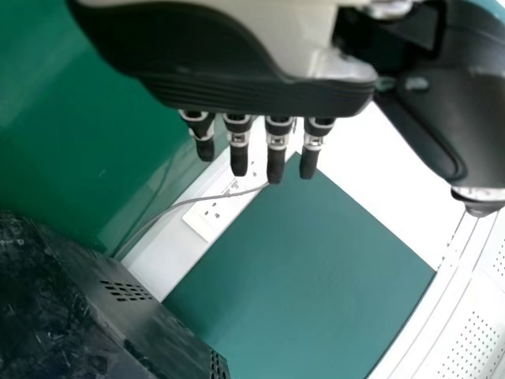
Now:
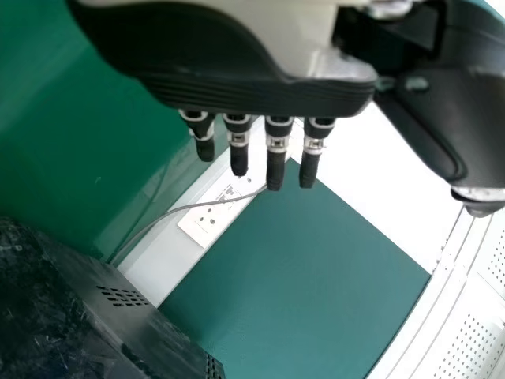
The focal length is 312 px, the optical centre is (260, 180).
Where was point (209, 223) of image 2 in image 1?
[214, 216]
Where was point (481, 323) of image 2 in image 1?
[486, 321]
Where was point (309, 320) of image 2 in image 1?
[314, 316]
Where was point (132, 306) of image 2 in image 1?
[136, 301]
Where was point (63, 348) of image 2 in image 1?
[65, 345]
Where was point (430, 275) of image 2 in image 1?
[435, 272]
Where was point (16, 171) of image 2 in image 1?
[18, 164]
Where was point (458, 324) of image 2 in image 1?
[463, 322]
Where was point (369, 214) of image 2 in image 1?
[375, 209]
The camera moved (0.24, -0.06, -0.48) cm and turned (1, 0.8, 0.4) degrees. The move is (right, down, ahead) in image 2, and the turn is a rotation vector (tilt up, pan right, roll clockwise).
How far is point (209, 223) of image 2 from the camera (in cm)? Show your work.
Match in image 1: (214, 216)
Lens distortion: small
Corrected for the turn = (214, 216) rotated by (-1, -0.8, -0.4) degrees = (210, 222)
Parallax in x = 210 - 209 = 1 px, too small to triangulate
Estimated depth ≈ 53.7 cm
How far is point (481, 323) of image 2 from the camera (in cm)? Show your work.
Match in image 1: (486, 321)
Lens distortion: too large to triangulate
Estimated depth ≈ 56.9 cm
